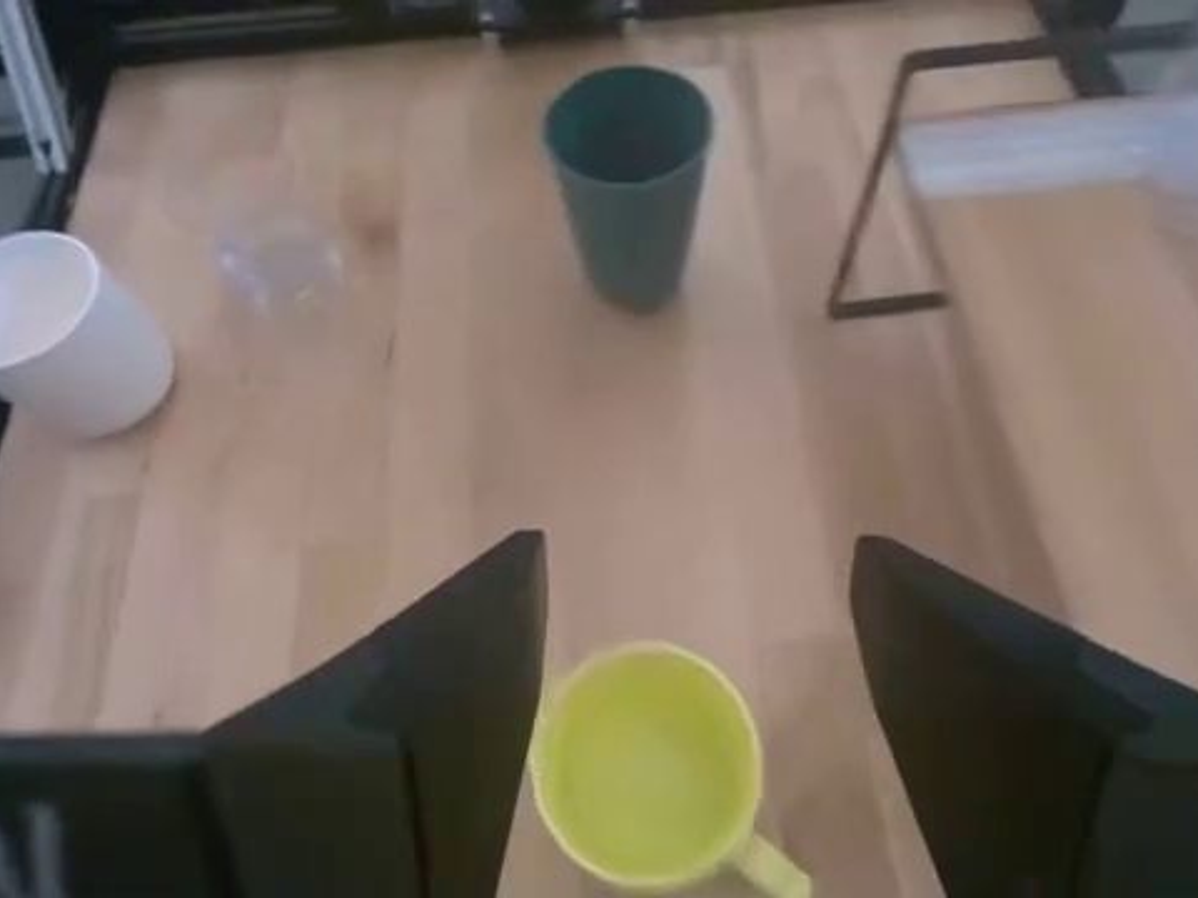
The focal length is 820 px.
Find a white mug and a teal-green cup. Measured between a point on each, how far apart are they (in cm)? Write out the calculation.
White mug: at (81, 350), depth ≈ 41.2 cm
Teal-green cup: at (630, 115), depth ≈ 44.2 cm
Gap in the image plane ≈ 31.0 cm
Depth gap = 44.2 - 41.2 = 3.0 cm
Straight-line distance = sqrt(gap in the image plane^2 + depth gap^2) = sqrt(31.0^2 + 3.0^2) = 31.1 cm
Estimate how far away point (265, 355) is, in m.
0.499
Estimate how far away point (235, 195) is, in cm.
55.8
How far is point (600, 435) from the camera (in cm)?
46.6
